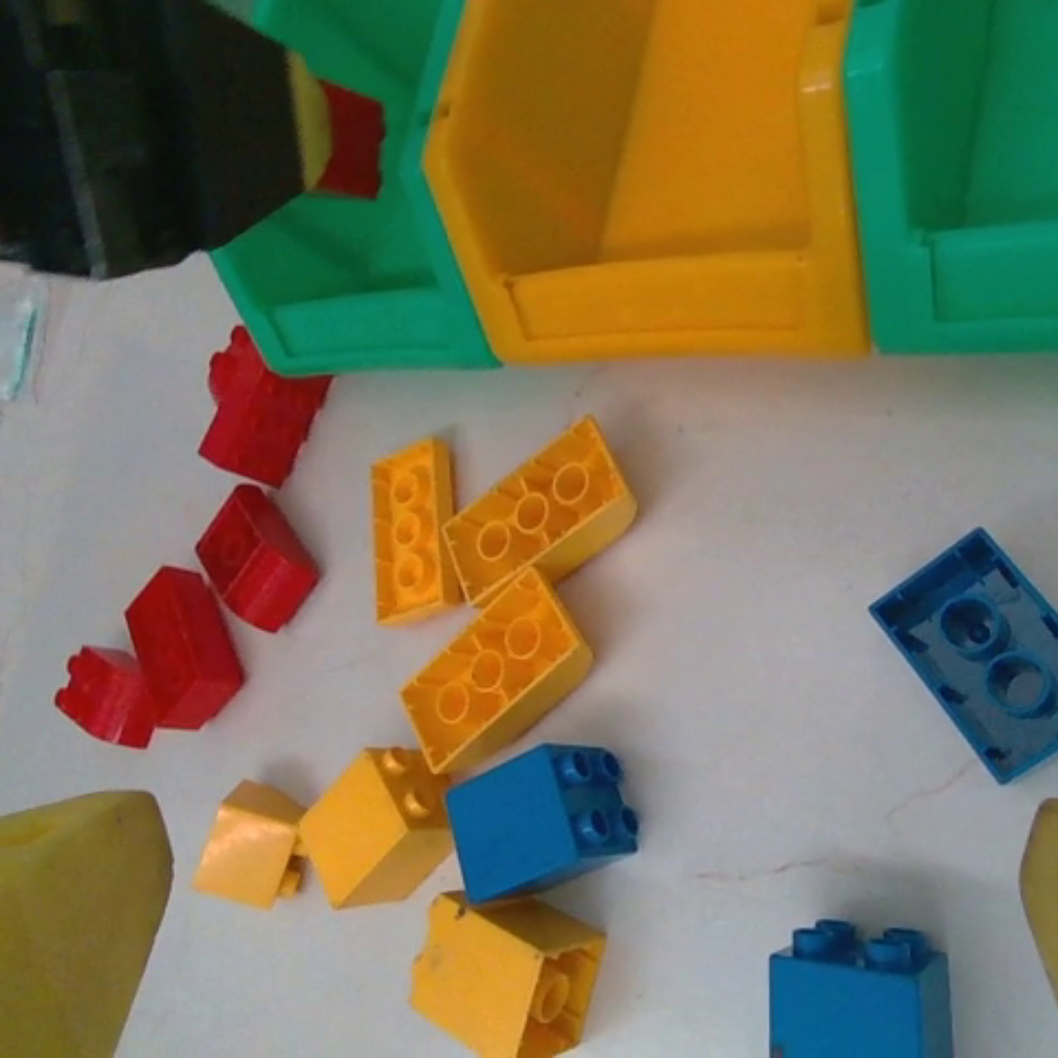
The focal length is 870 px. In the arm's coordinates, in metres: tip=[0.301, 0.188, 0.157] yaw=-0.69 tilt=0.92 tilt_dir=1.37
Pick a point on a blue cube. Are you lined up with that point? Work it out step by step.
Blue cube: at (845, 997)
Where the gripper would land if lowered vertically: (905, 825)
Gap right in the picture ≈ -0.008 m
Gap up in the picture ≈ -0.034 m
Picture right, in the arm's axes = (cos(yaw), sin(yaw)) = (cos(-0.69), sin(-0.69)) = (0.771, -0.637)
Picture up, in the arm's axes = (-sin(yaw), cos(yaw)) = (0.637, 0.771)
Move = gap right × picture right + gap up × picture up = -0.008 × (0.771, -0.637) + (-0.034) × (0.637, 0.771) = (-0.028, -0.021) m
Target = tip + move = (0.301, 0.188) + (-0.028, -0.021) = (0.273, 0.167) m
Distance to move = √((-0.028)² + (-0.021)²) = 0.035 m
Lined up (within 0.02 m)? 0.035 ≥ 0.02, so no
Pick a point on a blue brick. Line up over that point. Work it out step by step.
Blue brick: at (1001, 662)
Where the gripper would land if lowered vertically: (905, 825)
Gap right in the picture ≈ 0.030 m
Gap up in the picture ≈ 0.035 m
Picture right, in the arm's axes = (cos(yaw), sin(yaw)) = (cos(-0.69), sin(-0.69)) = (0.771, -0.637)
Picture up, in the arm's axes = (-sin(yaw), cos(yaw)) = (0.637, 0.771)
Move = gap right × picture right + gap up × picture up = 0.030 × (0.771, -0.637) + 0.035 × (0.637, 0.771) = (0.045, 0.008) m
Target = tip + move = (0.301, 0.188) + (0.045, 0.008) = (0.346, 0.196) m
Distance to move = √(0.045² + 0.008²) = 0.046 m
Lined up before the move (within 0.02 m)? 0.046 ≥ 0.02, so no
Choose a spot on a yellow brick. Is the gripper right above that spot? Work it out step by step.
Yellow brick: at (503, 970)
Where the gripper would land if lowered vertically: (905, 825)
Gap right in the picture ≈ -0.098 m
Gap up in the picture ≈ -0.037 m
Picture right, in the arm's axes = (cos(yaw), sin(yaw)) = (cos(-0.69), sin(-0.69)) = (0.771, -0.637)
Picture up, in the arm's axes = (-sin(yaw), cos(yaw)) = (0.637, 0.771)
Move = gap right × picture right + gap up × picture up = -0.098 × (0.771, -0.637) + (-0.037) × (0.637, 0.771) = (-0.099, 0.034) m
Target = tip + move = (0.301, 0.188) + (-0.099, 0.034) = (0.202, 0.222) m
Distance to move = √((-0.099)² + 0.034²) = 0.105 m
Lined up (within 0.02 m)? 0.105 ≥ 0.02, so no
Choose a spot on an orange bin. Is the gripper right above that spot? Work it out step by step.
Orange bin: at (635, 159)
Where the gripper would land if lowered vertically: (905, 825)
Gap right in the picture ≈ -0.066 m
Gap up in the picture ≈ 0.221 m
Picture right, in the arm's axes = (cos(yaw), sin(yaw)) = (cos(-0.69), sin(-0.69)) = (0.771, -0.637)
Picture up, in the arm's axes = (-sin(yaw), cos(yaw)) = (0.637, 0.771)
Move = gap right × picture right + gap up × picture up = -0.066 × (0.771, -0.637) + 0.221 × (0.637, 0.771) = (0.090, 0.212) m
Target = tip + move = (0.301, 0.188) + (0.090, 0.212) = (0.391, 0.400) m
Distance to move = √(0.090² + 0.212²) = 0.230 m
Lined up (within 0.02 m)? 0.230 ≥ 0.02, so no
